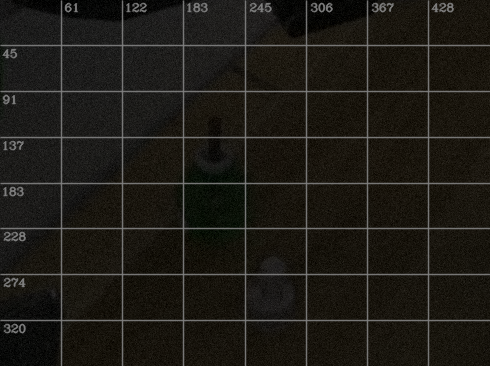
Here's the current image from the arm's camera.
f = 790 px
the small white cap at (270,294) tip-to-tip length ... 38 mm
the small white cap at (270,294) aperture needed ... 24 mm
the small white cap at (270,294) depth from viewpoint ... 387 mm
